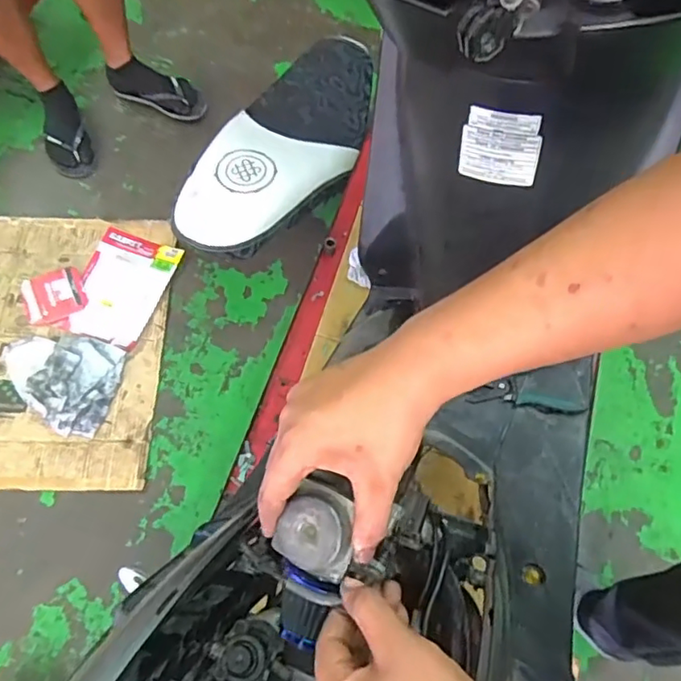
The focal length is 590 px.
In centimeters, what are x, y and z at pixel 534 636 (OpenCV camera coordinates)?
(20.1, 30.5, 60.6)

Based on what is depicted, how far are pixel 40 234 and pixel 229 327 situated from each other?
1.695ft

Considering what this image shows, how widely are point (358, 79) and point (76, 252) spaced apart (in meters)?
0.770

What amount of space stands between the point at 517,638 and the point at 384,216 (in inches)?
21.19

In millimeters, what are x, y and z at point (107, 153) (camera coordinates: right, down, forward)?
(-596, -479, 1502)

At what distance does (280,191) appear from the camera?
1143 mm

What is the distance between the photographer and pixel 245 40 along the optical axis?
5.455ft

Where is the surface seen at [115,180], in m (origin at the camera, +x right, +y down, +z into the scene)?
(-0.564, -0.400, 1.471)

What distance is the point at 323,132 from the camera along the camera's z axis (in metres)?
1.314

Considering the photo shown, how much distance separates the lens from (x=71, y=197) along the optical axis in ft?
4.718

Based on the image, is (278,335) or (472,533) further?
(278,335)

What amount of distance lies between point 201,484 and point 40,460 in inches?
12.69

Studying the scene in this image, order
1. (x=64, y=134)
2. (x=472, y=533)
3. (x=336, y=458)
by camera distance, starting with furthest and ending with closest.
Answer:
(x=64, y=134)
(x=472, y=533)
(x=336, y=458)

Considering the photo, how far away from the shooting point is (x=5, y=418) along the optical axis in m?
1.186

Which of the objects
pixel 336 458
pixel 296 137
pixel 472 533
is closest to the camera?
pixel 336 458

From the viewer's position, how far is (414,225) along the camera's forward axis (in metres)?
0.810

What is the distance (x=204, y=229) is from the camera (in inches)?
42.02

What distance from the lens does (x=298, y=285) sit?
4.493ft

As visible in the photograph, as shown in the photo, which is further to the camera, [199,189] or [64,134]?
[64,134]

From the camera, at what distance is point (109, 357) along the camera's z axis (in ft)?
4.074

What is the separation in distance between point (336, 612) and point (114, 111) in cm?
152.5

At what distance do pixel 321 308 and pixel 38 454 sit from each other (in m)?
0.629
